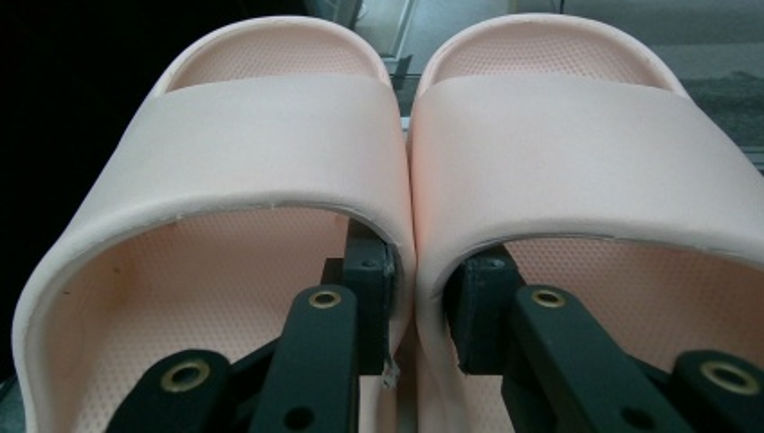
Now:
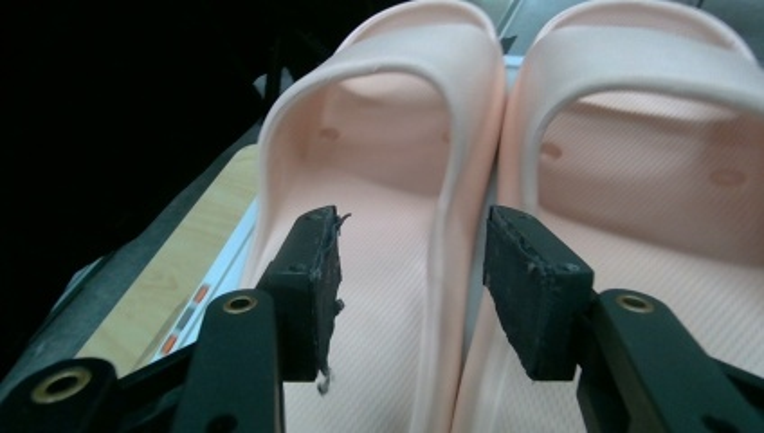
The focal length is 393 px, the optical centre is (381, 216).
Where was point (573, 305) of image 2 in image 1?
on the gripper
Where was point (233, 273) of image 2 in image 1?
hidden
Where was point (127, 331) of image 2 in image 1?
out of view
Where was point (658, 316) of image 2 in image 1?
on the gripper
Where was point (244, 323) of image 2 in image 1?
on the gripper
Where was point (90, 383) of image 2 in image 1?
on the gripper
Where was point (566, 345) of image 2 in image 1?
on the gripper
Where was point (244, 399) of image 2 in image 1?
on the gripper
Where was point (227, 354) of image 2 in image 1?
on the gripper
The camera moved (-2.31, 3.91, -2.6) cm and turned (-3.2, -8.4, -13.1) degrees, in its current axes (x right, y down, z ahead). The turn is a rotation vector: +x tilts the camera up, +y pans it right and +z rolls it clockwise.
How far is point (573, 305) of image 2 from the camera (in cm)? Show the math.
Same point in image 1: it moves with the camera, so can't triangulate
Estimated depth: about 7.3 cm
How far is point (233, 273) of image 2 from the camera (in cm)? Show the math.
Same point in image 1: hidden, so can't triangulate
Estimated depth: about 40.3 cm
